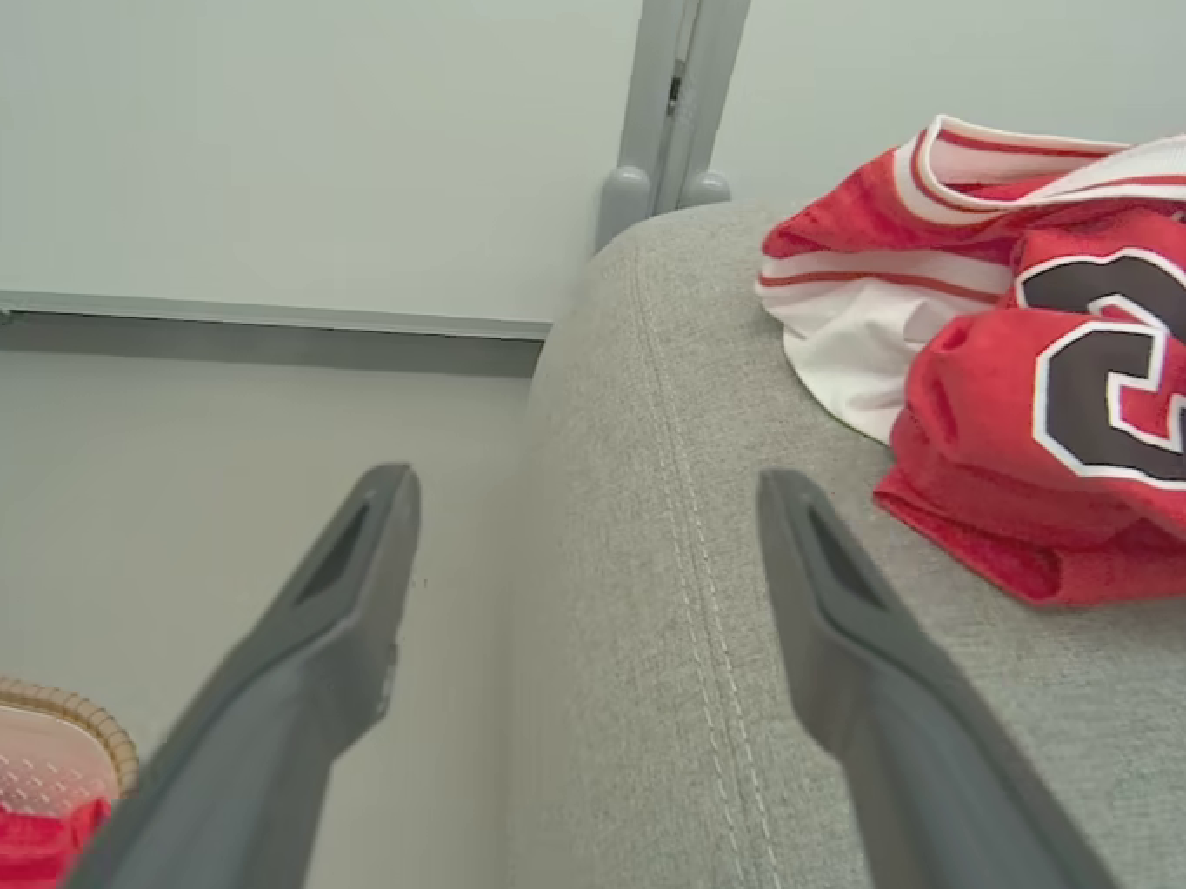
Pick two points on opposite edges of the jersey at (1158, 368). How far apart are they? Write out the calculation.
Physical size ≈ 12.2 cm
Opposite edges: (1148, 595), (1169, 138)
Size in the image = √((1169 − 1148)² + (595 − 138)²) = 457 px
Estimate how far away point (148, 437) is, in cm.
73.2
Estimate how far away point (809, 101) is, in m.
0.67
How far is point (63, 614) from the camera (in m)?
0.59
